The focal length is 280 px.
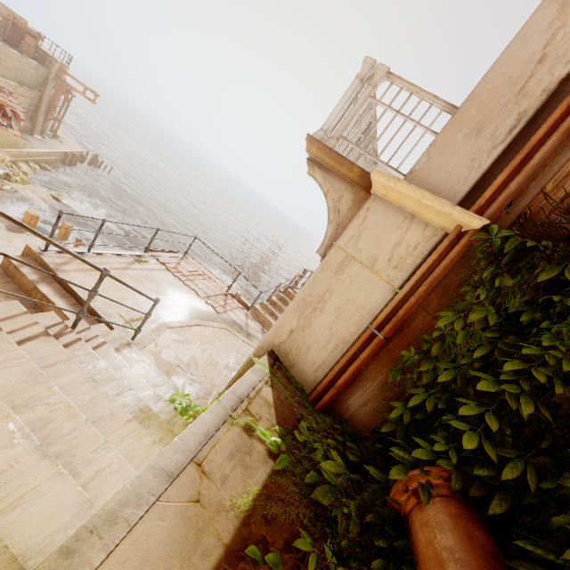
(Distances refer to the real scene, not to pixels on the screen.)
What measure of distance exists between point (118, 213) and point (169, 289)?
28.3 meters

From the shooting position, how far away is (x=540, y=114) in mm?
2764

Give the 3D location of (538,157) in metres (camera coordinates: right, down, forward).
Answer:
(2.17, -1.09, 2.44)

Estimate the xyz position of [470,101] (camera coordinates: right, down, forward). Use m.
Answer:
(1.98, -1.96, 3.04)

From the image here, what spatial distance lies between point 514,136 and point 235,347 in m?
6.65

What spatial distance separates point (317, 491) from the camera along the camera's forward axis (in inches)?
80.5

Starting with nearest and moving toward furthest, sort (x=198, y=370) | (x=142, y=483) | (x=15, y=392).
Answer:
1. (x=142, y=483)
2. (x=15, y=392)
3. (x=198, y=370)

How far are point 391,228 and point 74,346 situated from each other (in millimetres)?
3886

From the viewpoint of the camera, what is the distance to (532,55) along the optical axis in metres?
2.80

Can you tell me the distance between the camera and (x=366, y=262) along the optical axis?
10.5 feet

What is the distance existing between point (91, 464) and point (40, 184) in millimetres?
30957

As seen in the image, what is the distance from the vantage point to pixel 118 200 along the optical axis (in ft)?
113

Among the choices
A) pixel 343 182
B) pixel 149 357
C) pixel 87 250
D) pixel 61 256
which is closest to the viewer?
pixel 343 182

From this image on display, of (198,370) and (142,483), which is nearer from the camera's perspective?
(142,483)

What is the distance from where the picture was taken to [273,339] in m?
3.68

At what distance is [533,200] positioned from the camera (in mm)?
2730

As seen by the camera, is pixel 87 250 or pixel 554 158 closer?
pixel 554 158

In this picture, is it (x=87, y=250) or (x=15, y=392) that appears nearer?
(x=15, y=392)

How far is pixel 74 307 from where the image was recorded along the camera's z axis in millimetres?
5594

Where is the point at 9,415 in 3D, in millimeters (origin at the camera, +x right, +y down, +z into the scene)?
(-1754, 830, 1813)

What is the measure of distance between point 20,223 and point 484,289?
3992 mm

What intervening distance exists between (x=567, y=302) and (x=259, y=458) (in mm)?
2464

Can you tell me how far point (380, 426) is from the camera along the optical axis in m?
2.87
